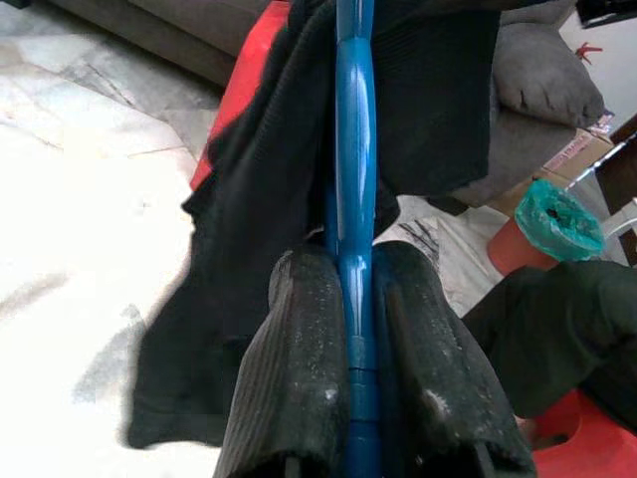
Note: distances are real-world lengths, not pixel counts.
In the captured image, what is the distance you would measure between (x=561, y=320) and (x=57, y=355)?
2.684ft

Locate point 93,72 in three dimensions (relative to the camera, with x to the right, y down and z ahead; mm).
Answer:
(-663, -488, 1157)

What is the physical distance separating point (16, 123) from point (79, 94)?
0.630 ft

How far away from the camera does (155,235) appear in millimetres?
930

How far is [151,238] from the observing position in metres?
0.921

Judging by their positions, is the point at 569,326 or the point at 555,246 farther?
the point at 555,246

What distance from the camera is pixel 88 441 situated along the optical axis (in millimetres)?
665

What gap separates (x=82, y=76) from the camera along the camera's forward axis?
3.708ft

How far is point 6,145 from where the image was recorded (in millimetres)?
912

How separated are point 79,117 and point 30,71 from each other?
0.197 m

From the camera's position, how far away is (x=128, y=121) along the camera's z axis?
110.0 centimetres

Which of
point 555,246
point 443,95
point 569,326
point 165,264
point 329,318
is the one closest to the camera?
point 329,318

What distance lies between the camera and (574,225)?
4.324ft

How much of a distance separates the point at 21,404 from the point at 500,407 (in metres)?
0.822

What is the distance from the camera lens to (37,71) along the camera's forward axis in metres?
1.076

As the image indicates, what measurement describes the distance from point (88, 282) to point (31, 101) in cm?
54.8

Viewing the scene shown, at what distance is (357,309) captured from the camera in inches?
3.20

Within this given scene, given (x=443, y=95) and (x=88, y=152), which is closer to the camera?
(x=443, y=95)

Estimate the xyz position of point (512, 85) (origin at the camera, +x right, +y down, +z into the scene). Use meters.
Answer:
(0.511, -0.418, 1.074)

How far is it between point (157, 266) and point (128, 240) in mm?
90

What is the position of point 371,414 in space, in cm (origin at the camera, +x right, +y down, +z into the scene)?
(0.9, 3.0, 7.0)

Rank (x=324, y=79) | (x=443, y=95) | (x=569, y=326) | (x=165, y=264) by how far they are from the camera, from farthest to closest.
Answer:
(x=165, y=264) > (x=569, y=326) > (x=443, y=95) > (x=324, y=79)
